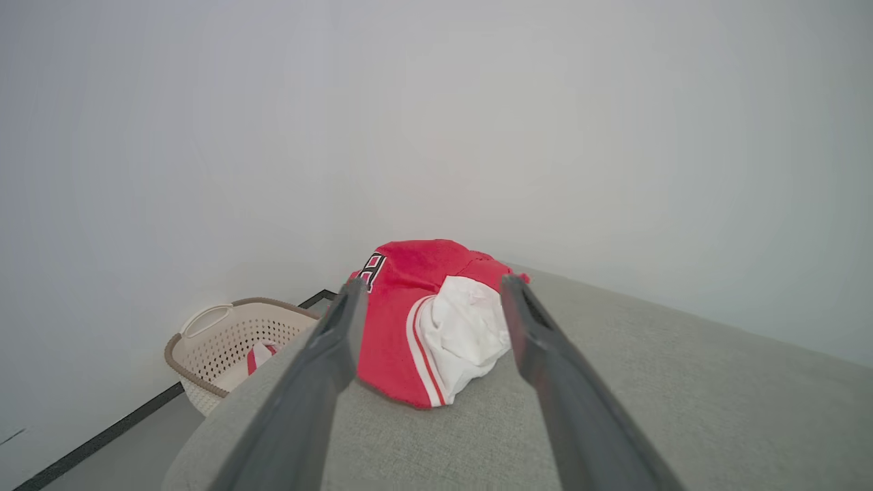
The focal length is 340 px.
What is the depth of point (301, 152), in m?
0.802
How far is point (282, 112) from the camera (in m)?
0.727
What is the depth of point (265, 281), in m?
0.808
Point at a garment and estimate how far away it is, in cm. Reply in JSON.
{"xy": [434, 343], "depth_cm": 29.8}
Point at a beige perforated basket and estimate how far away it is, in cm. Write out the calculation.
Location: (207, 350)
Endpoints: (180, 382), (275, 300)
Apparent size = √((275 - 180)² + (382 - 300)²) = 125 px
Real size ≈ 24.6 cm
Depth = focal length · real size / apparent size = 340 · 24.6 / 125 = 66.9 cm
